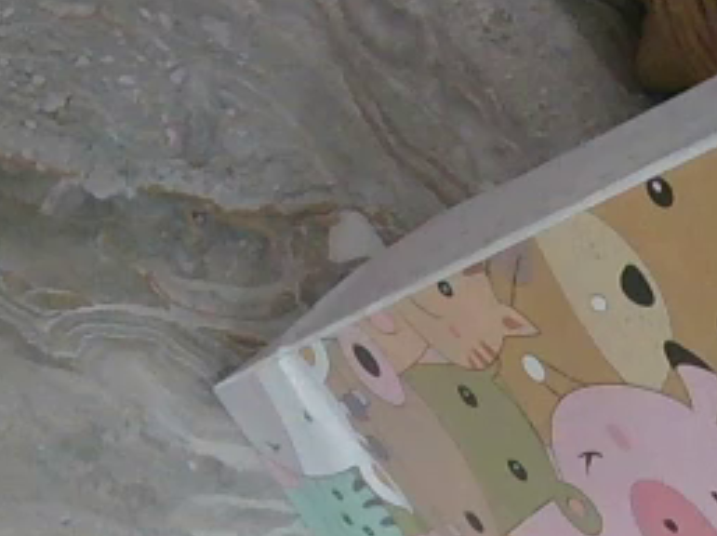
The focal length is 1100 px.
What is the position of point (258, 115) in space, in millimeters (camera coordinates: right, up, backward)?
(-30, 46, -350)

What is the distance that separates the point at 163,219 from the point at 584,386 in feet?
0.557

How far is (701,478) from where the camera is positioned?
0.582ft

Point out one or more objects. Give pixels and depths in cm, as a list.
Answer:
- marble tabletop (126, 60): 33.5 cm

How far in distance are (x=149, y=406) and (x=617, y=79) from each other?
0.224m

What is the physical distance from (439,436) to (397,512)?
0.044m

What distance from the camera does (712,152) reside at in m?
0.145

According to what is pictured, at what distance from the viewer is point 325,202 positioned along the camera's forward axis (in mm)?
352

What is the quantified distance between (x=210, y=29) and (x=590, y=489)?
20.6 cm

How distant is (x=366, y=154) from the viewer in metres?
0.364

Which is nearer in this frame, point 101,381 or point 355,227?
point 101,381

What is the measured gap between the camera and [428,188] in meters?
0.371

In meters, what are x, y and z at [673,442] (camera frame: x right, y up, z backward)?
(0.053, -0.029, -0.179)

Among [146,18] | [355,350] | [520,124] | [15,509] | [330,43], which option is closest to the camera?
[355,350]

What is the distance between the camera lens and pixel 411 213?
1.198 feet

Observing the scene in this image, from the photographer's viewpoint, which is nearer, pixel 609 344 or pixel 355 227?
pixel 609 344

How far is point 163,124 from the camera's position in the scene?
33.5 cm

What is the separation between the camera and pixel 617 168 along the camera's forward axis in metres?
0.174
